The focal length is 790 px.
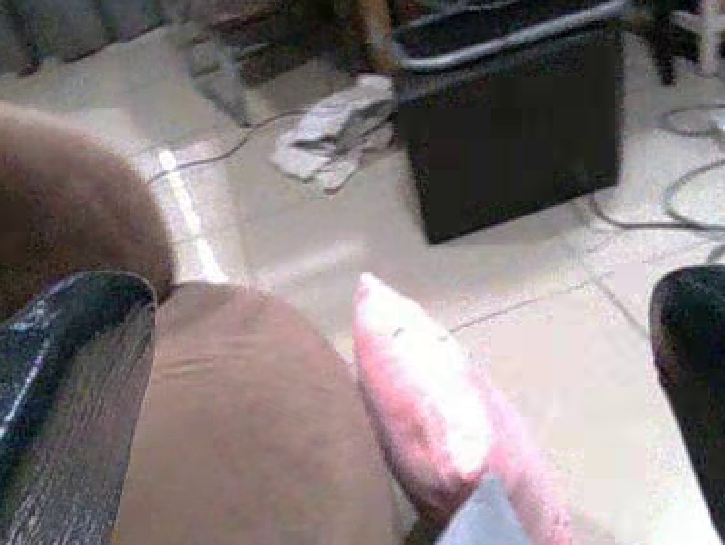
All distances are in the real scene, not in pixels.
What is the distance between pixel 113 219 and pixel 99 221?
0.046ft

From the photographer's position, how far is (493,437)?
65.0 centimetres

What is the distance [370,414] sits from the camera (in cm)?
73.0

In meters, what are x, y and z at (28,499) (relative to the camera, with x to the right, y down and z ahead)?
(-0.027, 0.019, 0.065)

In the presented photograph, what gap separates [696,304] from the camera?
91 mm

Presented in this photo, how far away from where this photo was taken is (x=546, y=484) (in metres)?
0.766

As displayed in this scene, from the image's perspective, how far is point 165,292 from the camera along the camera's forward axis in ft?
2.828

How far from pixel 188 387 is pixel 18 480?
0.660m

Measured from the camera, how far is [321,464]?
622mm

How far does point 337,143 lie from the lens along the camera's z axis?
5.371 feet

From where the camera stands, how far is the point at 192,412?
2.217 feet

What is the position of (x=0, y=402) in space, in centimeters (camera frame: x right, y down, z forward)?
(-3.0, 1.1, 6.6)

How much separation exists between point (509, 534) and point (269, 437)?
20.1 centimetres

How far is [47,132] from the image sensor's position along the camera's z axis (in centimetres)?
77.9

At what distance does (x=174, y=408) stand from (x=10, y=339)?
635 millimetres

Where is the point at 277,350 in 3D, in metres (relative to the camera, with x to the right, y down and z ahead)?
(-0.080, 0.073, 0.742)

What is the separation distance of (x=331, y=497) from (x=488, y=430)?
0.455ft

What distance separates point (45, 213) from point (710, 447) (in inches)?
29.99
